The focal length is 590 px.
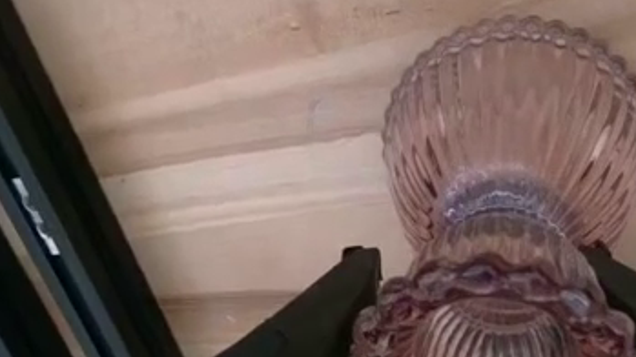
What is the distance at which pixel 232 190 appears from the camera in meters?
0.194

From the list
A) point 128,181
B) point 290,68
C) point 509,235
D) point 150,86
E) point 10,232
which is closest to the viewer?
point 509,235

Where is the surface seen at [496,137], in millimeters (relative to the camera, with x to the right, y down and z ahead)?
(36, -8, 115)

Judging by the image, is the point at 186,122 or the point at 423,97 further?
the point at 186,122

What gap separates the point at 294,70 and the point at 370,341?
103mm

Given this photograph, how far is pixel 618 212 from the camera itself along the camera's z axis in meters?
0.121

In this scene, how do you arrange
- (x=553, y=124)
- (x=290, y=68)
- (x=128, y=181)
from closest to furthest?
1. (x=553, y=124)
2. (x=290, y=68)
3. (x=128, y=181)

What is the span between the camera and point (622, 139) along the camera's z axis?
12.1 centimetres

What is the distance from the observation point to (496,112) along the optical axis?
118mm

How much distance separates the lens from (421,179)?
0.122 m

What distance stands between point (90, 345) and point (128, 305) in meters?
0.019

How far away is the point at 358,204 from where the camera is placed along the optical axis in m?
0.177

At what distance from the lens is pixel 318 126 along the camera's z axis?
0.563ft

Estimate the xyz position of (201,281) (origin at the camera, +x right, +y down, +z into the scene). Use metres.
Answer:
(-0.039, 0.036, 0.216)

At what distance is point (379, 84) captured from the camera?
0.521 feet

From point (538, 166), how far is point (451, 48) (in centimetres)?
3.9

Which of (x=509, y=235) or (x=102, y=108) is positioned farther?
(x=102, y=108)

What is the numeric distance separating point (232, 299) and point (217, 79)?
7.9cm

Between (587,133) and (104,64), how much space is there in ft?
0.472

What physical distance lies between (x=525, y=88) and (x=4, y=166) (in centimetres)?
16.3

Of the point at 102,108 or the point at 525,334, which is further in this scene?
the point at 102,108

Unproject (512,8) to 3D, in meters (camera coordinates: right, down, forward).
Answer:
(0.047, -0.041, 0.136)

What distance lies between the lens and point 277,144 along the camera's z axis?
0.179 metres
